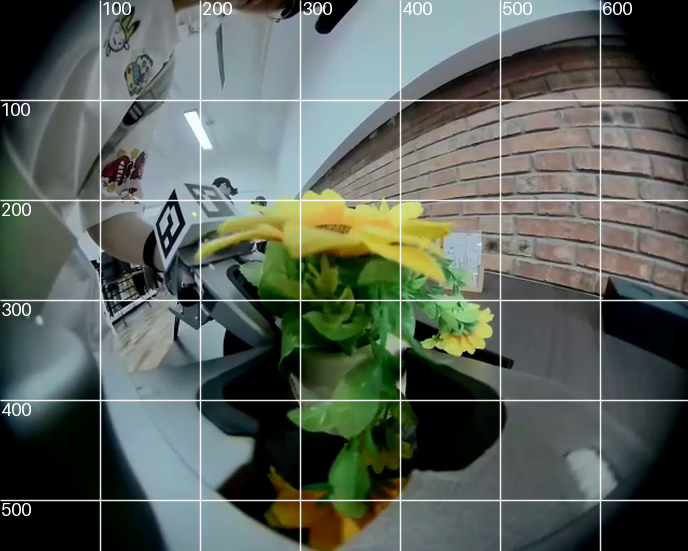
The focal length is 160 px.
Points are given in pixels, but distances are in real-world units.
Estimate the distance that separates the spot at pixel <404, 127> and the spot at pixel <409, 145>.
9.6 cm
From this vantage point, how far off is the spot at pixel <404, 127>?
56.3 cm
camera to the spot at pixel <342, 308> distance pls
6.6 cm
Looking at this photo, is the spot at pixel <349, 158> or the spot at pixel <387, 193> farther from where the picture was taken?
the spot at pixel <349, 158>
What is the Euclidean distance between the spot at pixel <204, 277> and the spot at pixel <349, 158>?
116.5 cm
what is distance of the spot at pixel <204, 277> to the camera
11.2 cm
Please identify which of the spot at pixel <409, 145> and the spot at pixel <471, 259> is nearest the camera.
the spot at pixel <471, 259>
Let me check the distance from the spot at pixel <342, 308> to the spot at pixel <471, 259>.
38.1 cm
